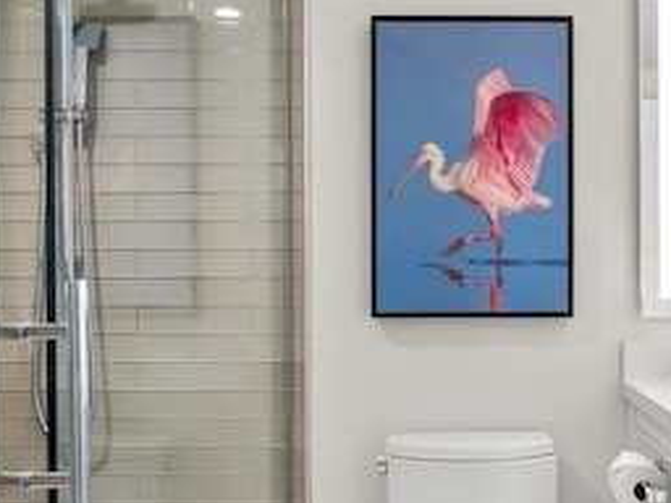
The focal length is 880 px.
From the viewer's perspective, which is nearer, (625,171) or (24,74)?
(24,74)

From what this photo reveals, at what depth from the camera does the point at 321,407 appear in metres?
2.34

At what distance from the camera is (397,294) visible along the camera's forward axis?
90.4 inches

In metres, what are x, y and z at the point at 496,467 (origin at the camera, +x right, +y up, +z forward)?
(0.39, -0.52, 2.06)

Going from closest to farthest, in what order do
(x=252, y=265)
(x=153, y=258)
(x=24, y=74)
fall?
(x=24, y=74) < (x=153, y=258) < (x=252, y=265)

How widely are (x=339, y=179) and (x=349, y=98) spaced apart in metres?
0.21

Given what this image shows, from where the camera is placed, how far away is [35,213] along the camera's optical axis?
1.20 metres

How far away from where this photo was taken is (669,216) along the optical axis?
220 cm

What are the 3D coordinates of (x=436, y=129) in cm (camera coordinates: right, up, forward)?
(27, 32, 229)

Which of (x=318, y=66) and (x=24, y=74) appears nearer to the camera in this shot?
(x=24, y=74)

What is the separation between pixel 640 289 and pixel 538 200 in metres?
0.36

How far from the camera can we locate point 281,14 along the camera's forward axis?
2.26 meters

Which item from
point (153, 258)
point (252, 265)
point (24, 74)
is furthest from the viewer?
point (252, 265)

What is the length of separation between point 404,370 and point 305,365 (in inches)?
10.3

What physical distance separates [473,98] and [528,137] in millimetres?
175

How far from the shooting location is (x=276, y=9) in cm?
222

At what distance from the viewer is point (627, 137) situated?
2.24m

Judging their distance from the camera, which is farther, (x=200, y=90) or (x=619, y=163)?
(x=619, y=163)

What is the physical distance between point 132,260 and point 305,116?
973 millimetres

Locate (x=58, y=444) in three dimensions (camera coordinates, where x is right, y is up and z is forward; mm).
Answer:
(-358, -258, 1244)

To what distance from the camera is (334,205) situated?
235cm

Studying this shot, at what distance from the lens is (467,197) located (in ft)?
7.46

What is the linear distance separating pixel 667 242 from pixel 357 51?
954mm
